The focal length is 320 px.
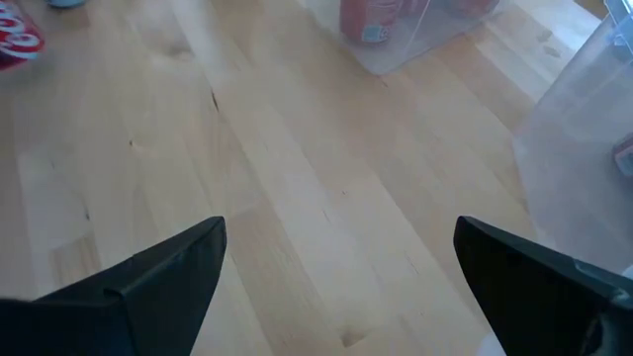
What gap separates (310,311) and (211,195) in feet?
0.42

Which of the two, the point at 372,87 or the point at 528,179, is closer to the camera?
the point at 528,179

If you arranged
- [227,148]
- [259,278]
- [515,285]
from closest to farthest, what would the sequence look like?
[515,285], [259,278], [227,148]

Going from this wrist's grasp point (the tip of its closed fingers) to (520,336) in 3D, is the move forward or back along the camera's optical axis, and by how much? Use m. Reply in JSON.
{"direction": "back", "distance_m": 0.029}

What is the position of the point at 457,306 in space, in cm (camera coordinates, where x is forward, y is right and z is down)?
(24.0, 10.6, 9.6)

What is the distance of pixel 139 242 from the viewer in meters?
0.26

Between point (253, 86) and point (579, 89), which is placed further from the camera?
point (253, 86)

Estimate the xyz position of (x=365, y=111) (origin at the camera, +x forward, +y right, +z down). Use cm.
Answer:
(32.2, 4.9, -6.8)

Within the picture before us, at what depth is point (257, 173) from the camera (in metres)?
0.29

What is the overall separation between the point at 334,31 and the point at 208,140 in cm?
19.7

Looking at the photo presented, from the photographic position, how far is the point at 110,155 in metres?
0.30

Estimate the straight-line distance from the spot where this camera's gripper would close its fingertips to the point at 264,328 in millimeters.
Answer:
161

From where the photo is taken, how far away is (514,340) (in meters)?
0.08

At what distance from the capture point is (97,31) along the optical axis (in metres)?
0.38

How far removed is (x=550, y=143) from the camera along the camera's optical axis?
0.30 metres

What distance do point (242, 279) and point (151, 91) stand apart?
22.2 cm

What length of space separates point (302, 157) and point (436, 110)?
145mm

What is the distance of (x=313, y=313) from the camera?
23.8 centimetres

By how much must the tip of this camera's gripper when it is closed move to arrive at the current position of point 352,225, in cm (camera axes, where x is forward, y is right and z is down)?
(15.9, 1.9, 2.1)

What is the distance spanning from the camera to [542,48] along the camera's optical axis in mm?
359

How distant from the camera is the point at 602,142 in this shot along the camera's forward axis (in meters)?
0.29

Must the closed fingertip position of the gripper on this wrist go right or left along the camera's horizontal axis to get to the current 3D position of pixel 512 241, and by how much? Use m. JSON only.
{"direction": "right", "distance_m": 0.042}

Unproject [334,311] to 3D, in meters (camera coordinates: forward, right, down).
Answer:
(0.239, 0.013, 0.099)

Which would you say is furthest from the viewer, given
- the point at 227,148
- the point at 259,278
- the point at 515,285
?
the point at 227,148

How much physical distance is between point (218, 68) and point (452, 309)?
12.65 inches

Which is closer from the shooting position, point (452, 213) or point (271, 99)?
point (452, 213)

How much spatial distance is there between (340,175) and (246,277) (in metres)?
0.12
